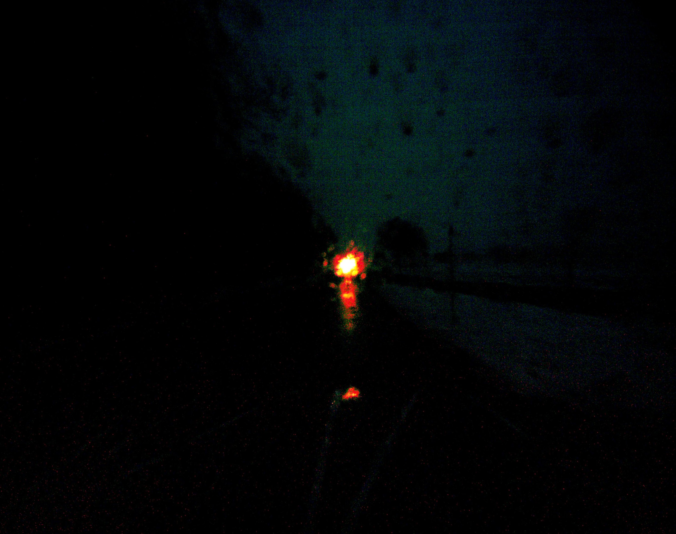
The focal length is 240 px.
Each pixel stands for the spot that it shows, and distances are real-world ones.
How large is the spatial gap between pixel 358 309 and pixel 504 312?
14.8ft

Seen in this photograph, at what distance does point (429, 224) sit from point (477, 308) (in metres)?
17.7

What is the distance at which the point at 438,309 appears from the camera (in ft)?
23.8

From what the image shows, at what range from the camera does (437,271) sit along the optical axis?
90.7ft

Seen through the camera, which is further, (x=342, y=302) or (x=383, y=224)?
(x=383, y=224)

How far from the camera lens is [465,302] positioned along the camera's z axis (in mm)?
8469

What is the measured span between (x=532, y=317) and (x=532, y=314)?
1.96 ft

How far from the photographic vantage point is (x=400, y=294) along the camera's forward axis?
11.2 meters

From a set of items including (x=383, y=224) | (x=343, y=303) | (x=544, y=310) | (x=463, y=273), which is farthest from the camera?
(x=383, y=224)

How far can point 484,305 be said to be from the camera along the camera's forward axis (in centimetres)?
769

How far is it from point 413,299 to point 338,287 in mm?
8516

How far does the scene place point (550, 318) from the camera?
5814 mm

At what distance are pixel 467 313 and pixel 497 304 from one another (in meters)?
2.21

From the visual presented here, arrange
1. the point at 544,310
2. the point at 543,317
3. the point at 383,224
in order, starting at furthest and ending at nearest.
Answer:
1. the point at 383,224
2. the point at 544,310
3. the point at 543,317

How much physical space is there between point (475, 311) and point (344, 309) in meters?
4.41

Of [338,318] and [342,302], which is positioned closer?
[338,318]

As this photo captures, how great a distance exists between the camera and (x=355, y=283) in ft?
68.1

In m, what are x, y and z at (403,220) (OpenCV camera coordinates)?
(12.36, -9.54, 46.09)

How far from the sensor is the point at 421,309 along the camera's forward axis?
24.4ft

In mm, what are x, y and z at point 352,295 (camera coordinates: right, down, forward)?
(745, 1414, 13132)

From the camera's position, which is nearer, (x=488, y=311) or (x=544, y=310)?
(x=488, y=311)

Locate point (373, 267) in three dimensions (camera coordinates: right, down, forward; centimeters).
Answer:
(810, -56, 5550)

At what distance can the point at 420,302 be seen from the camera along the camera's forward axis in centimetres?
887
